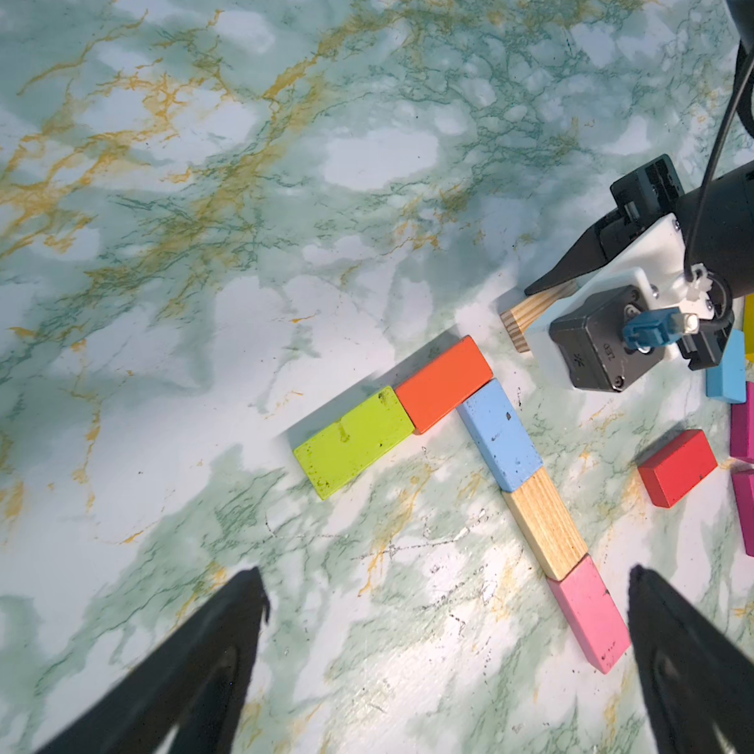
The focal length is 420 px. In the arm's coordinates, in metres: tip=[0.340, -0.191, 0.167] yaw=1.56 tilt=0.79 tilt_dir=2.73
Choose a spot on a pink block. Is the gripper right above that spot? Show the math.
Pink block: at (583, 595)
Where the gripper would land: (336, 518)
Offset right in the image ≈ 0.151 m
Offset up in the image ≈ -0.046 m
Image right, in the arm's axes = (cos(yaw), sin(yaw)) = (cos(1.56), sin(1.56)) = (0.011, 1.000)
Image up, in the arm's axes = (-sin(yaw), cos(yaw)) = (-1.000, 0.011)
Move = offset right × image right + offset up × image up = 0.151 × (0.011, 1.000) + (-0.046) × (-1.000, 0.011) = (0.048, 0.150) m
Goal = tip + move = (0.340, -0.191) + (0.048, 0.150) = (0.388, -0.041) m
Distance to move = √(0.048² + 0.150²) = 0.157 m
Lined up (within 0.02 m)? 0.157 ≥ 0.02, so no
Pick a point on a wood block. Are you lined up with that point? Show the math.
Wood block: at (537, 506)
Where the gripper would land: (336, 518)
Offset right in the image ≈ 0.120 m
Offset up in the image ≈ 0.003 m
Image right, in the arm's axes = (cos(yaw), sin(yaw)) = (cos(1.56), sin(1.56)) = (0.011, 1.000)
Image up, in the arm's axes = (-sin(yaw), cos(yaw)) = (-1.000, 0.011)
Move = offset right × image right + offset up × image up = 0.120 × (0.011, 1.000) + 0.003 × (-1.000, 0.011) = (-0.002, 0.120) m
Goal = tip + move = (0.340, -0.191) + (-0.002, 0.120) = (0.338, -0.071) m
Distance to move = √((-0.002)² + 0.120²) = 0.120 m
Lined up (within 0.02 m)? 0.120 ≥ 0.02, so no
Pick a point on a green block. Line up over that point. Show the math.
Green block: at (349, 446)
Where the gripper would land: (336, 518)
Offset right in the image ≈ 0.003 m
Offset up in the image ≈ 0.036 m
Image right, in the arm's axes = (cos(yaw), sin(yaw)) = (cos(1.56), sin(1.56)) = (0.011, 1.000)
Image up, in the arm's axes = (-sin(yaw), cos(yaw)) = (-1.000, 0.011)
Move = offset right × image right + offset up × image up = 0.003 × (0.011, 1.000) + 0.036 × (-1.000, 0.011) = (-0.036, 0.003) m
Goal = tip + move = (0.340, -0.191) + (-0.036, 0.003) = (0.304, -0.188) m
Distance to move = √((-0.036)² + 0.003²) = 0.036 m
Lined up before moving (within 0.02 m)? 0.036 ≥ 0.02, so no
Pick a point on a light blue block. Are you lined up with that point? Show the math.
Light blue block: at (487, 412)
Where the gripper would land: (336, 518)
Offset right in the image ≈ 0.085 m
Offset up in the image ≈ 0.057 m
Image right, in the arm's axes = (cos(yaw), sin(yaw)) = (cos(1.56), sin(1.56)) = (0.011, 1.000)
Image up, in the arm's axes = (-sin(yaw), cos(yaw)) = (-1.000, 0.011)
Move = offset right × image right + offset up × image up = 0.085 × (0.011, 1.000) + 0.057 × (-1.000, 0.011) = (-0.056, 0.086) m
Goal = tip + move = (0.340, -0.191) + (-0.056, 0.086) = (0.284, -0.105) m
Distance to move = √((-0.056)² + 0.086²) = 0.103 m
Lined up (within 0.02 m)? 0.103 ≥ 0.02, so no
